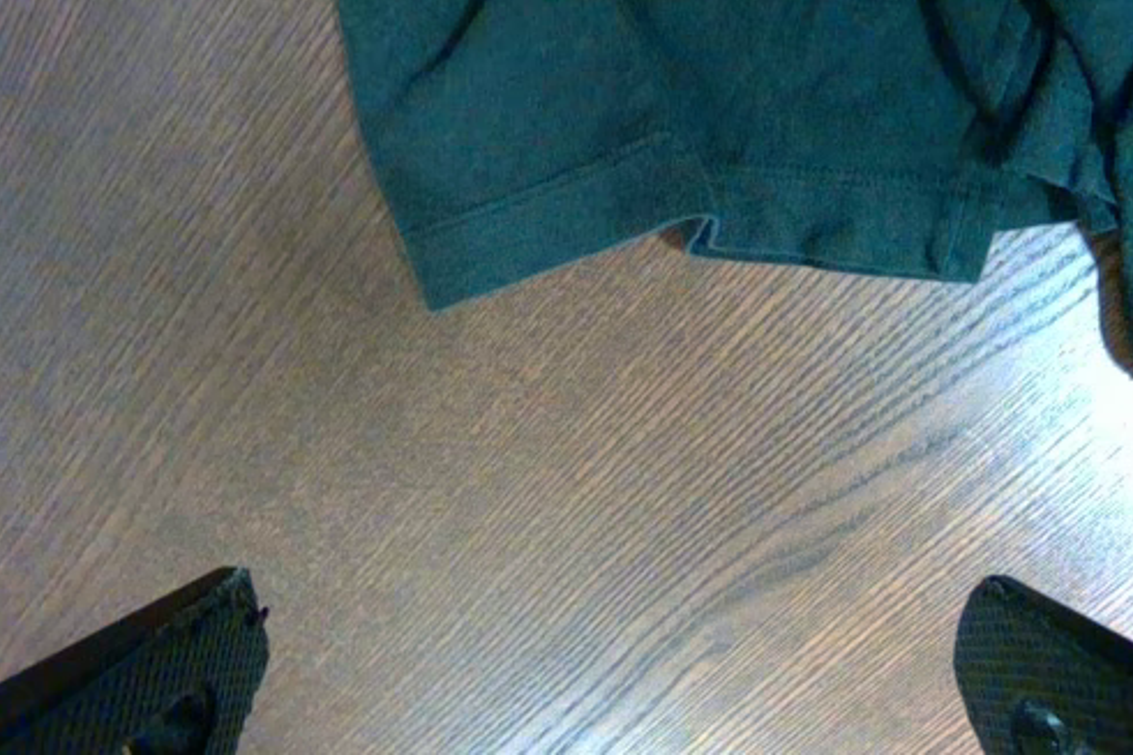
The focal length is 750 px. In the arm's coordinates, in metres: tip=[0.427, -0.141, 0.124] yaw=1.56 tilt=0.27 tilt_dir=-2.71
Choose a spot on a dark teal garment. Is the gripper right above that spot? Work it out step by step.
Dark teal garment: pixel (850, 95)
Going straight down, the gripper lands at: (662, 373)
Gap right in the image ~ 0.048 m
Gap up in the image ~ 0.078 m
Image right, in the arm's axes = (cos(yaw), sin(yaw)) = (cos(1.56), sin(1.56)) = (0.011, 1.000)
Image up, in the arm's axes = (-sin(yaw), cos(yaw)) = (-1.000, 0.011)
Move = gap right * image right + gap up * image up = 0.048 * (0.011, 1.000) + 0.078 * (-1.000, 0.011) = (-0.077, 0.049) m
Goal = tip + move = (0.427, -0.141) + (-0.077, 0.049) = (0.350, -0.092) m
Distance to move = sqrt((-0.077)**2 + 0.049**2) = 0.091 m
Lined up (within 0.02 m)? 0.091 >= 0.02, so no
